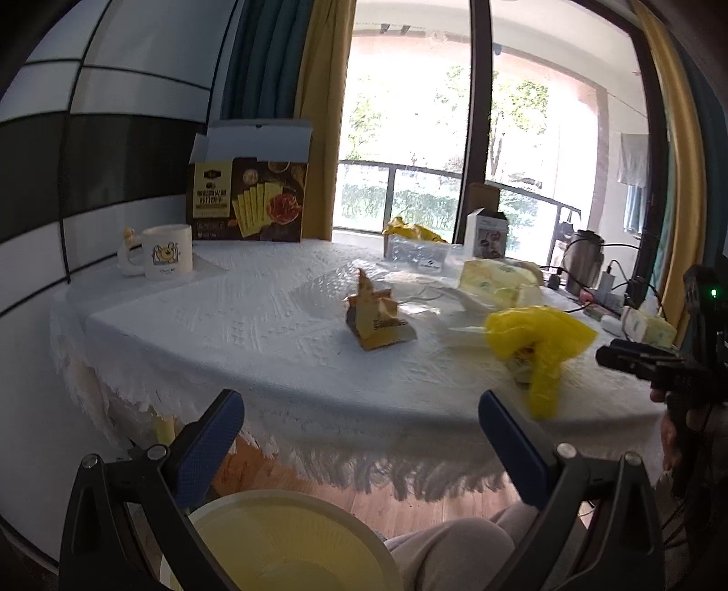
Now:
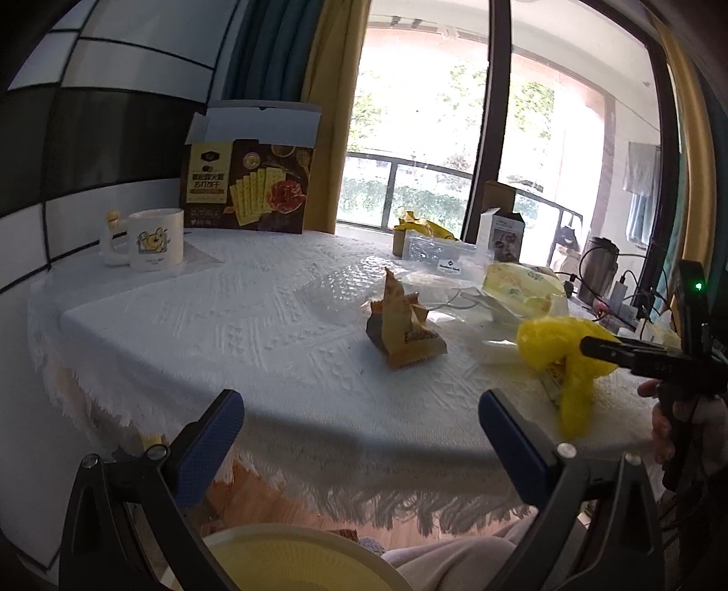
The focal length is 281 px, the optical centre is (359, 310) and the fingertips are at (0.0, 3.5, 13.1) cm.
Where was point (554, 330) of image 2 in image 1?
[520, 319]
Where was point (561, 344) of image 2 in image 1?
[526, 332]
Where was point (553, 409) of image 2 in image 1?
[516, 386]
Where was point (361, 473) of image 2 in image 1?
[334, 432]
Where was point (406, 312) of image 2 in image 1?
[374, 303]
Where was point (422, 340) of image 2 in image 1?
[391, 327]
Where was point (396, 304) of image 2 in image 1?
[366, 297]
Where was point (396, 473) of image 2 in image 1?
[363, 433]
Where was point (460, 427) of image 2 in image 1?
[418, 396]
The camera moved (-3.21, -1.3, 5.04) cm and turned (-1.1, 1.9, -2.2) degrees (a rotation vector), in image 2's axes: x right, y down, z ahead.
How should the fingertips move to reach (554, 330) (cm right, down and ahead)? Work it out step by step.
Match in image 1: (520, 319)
Lens distortion: too large to triangulate
Depth: about 20.8 cm
Right of the camera: about 17.7 cm
Down from the camera: about 1.9 cm
From the fingertips = (right, down, depth) - fingertips = (17.7, 1.9, 20.8) - (0.0, 3.5, 13.1) = (17.7, -1.6, 7.7) cm
Would the fingertips close on that exact spot? no
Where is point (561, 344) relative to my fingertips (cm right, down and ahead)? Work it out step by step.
Match in image 1: (526, 332)
Lens distortion: too large to triangulate
Depth: about 20.0 cm
Right of the camera: about 17.9 cm
Down from the camera: about 3.1 cm
From the fingertips = (right, down, depth) - fingertips = (17.9, 3.1, 20.0) - (0.0, 3.5, 13.1) = (17.9, -0.4, 6.9) cm
Would the fingertips close on that exact spot? no
